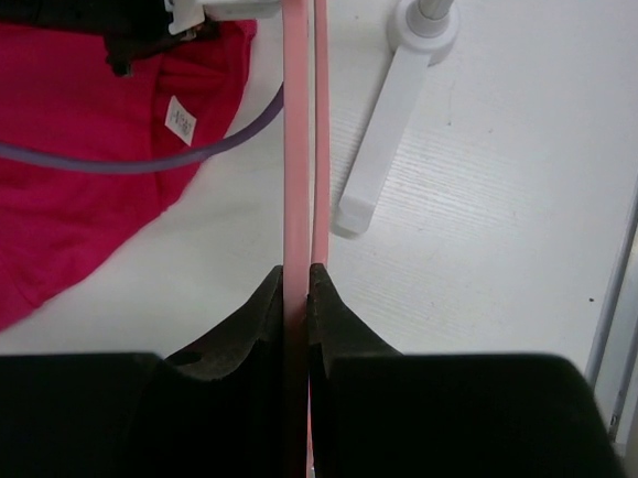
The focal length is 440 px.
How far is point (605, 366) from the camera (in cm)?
37.7
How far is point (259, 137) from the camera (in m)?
0.374
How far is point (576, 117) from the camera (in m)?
0.390
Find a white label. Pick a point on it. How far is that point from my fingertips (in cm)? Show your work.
Where the fingertips would meet: pixel (300, 273), depth ≈ 14.9 cm
White label: pixel (180, 122), depth ≈ 35.2 cm
Forward = object depth − fingertip depth = 35.2 − 14.9 = 20.3 cm
Right of the fingertips ≈ -10.5 cm
Down from the fingertips ≈ -9.5 cm
Total distance = √(forward² + right² + down²) = √(20.3² + (-10.5)² + (-9.5)²) = 24.8 cm
